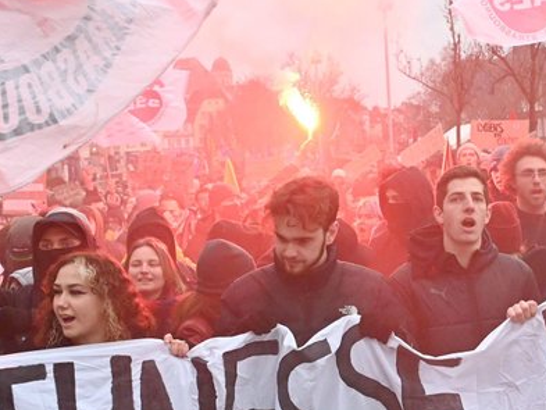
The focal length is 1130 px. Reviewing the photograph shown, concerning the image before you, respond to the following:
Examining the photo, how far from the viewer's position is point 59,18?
353cm

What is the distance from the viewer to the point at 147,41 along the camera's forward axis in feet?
12.0

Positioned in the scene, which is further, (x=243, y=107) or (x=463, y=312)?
(x=243, y=107)

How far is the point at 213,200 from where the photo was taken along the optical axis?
34.2 feet

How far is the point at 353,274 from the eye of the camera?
3842mm

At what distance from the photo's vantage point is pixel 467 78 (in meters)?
24.6

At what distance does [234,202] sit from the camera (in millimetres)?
9357

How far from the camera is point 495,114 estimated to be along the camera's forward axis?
38.2 metres

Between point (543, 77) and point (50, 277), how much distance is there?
2099 cm

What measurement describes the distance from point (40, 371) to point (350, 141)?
1864 inches

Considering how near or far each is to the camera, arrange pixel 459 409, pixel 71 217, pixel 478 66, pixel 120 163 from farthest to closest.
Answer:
pixel 120 163, pixel 478 66, pixel 71 217, pixel 459 409

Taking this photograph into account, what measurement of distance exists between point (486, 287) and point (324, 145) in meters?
33.7

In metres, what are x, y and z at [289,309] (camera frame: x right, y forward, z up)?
(0.06, 3.80, -0.35)

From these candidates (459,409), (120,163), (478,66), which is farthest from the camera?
(120,163)

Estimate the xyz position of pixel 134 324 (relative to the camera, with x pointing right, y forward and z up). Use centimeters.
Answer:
(-47, 389, -41)

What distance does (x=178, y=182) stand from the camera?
20309 millimetres

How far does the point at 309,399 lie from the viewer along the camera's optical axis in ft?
12.0

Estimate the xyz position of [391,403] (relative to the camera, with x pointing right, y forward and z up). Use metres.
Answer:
(0.39, 3.68, -0.66)

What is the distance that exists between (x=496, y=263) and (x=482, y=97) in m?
38.2

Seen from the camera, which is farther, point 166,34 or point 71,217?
point 71,217

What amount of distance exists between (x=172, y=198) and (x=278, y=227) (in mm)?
10365

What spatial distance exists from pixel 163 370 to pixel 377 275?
78cm

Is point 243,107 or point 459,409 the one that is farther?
point 243,107
